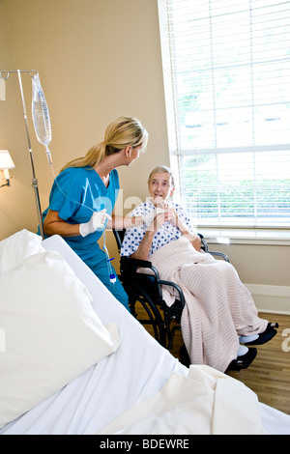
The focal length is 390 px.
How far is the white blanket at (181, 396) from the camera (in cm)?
91.7
